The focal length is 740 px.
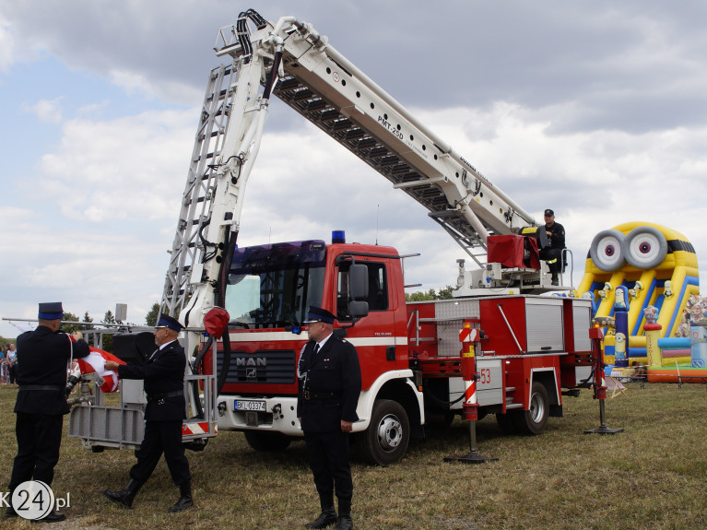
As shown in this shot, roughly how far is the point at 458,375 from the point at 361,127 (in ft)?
14.4

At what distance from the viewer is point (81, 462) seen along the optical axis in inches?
381

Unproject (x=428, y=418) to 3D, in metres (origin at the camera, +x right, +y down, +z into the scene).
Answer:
(1.10, 2.27, 10.92)

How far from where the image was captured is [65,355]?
22.4ft

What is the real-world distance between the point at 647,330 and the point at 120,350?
17550mm

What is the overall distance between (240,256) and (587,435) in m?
5.86

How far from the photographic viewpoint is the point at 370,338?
8.62 m

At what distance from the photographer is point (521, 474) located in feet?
26.3

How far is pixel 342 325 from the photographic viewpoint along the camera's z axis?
834cm

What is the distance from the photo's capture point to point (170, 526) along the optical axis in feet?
20.7

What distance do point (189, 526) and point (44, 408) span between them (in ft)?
5.50

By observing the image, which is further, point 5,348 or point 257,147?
point 5,348

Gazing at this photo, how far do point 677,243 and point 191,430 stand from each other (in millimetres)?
24268

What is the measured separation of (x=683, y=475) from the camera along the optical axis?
756cm

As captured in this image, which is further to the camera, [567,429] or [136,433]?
[567,429]

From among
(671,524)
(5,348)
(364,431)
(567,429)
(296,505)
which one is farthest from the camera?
(5,348)

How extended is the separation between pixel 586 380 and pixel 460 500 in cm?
592

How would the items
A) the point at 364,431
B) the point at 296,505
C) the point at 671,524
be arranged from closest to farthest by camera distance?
the point at 671,524 → the point at 296,505 → the point at 364,431

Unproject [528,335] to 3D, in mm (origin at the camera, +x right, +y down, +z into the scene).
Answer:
(2586, 1034, 10868)

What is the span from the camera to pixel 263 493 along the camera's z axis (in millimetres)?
7479

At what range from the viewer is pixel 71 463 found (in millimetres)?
9584

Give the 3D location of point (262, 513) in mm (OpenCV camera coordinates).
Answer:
(-811, 2217, 6658)

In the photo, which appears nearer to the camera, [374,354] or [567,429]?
[374,354]
